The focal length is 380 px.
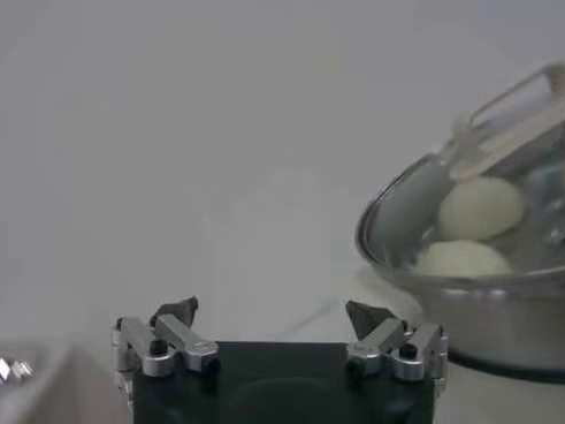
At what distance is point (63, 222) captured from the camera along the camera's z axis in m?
0.60

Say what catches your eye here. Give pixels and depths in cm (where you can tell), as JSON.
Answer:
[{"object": "cover", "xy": [516, 115]}, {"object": "baozi", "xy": [481, 209], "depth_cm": 38.2}, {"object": "steamer", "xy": [532, 317], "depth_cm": 21.1}]

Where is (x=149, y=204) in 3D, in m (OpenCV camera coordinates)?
(-0.221, -0.012, 0.612)

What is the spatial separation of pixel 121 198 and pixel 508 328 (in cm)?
55.6

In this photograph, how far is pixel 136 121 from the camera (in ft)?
1.92

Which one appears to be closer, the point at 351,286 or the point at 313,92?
the point at 313,92

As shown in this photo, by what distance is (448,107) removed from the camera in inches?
25.03

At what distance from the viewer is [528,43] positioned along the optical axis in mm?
627

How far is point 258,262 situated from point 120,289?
24.3 cm

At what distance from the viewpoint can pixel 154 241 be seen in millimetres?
625

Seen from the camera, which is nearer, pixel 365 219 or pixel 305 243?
pixel 365 219

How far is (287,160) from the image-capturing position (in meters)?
0.62

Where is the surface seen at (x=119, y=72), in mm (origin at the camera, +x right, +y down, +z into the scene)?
(-252, -215, 565)

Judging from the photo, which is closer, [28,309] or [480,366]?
[480,366]

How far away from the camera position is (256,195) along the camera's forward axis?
2.067ft

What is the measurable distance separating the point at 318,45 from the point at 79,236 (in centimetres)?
49.3

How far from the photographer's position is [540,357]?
0.720 feet

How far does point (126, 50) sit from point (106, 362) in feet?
1.74
